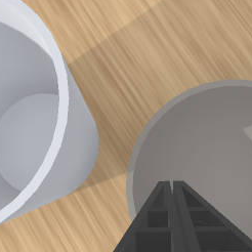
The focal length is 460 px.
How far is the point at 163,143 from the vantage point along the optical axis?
0.713ft

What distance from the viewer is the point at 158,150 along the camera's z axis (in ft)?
0.710

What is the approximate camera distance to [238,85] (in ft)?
0.663

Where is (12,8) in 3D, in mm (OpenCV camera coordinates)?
(-37, -38, 150)

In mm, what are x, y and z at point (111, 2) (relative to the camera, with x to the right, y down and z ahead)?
(-8, -67, 251)

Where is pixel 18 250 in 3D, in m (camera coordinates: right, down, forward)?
(-0.055, 0.064, 0.237)

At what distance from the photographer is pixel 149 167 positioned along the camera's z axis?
0.703 feet

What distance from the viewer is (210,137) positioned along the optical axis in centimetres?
22.5

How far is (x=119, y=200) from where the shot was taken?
0.233 m

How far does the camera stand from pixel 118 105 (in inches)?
9.49

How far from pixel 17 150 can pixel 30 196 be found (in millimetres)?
109

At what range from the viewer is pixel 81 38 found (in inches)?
9.86

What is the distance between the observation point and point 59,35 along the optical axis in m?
0.253
